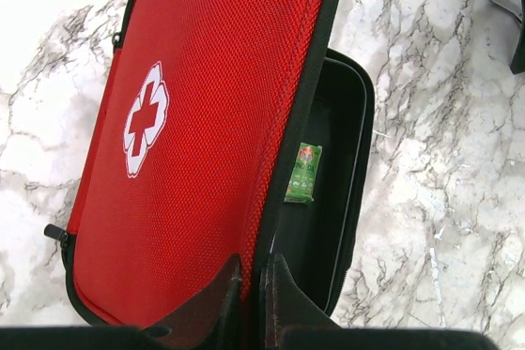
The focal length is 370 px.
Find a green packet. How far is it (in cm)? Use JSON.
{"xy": [301, 183], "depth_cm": 36.9}
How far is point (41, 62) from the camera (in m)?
0.38
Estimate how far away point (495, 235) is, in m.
0.43
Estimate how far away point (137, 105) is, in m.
0.22
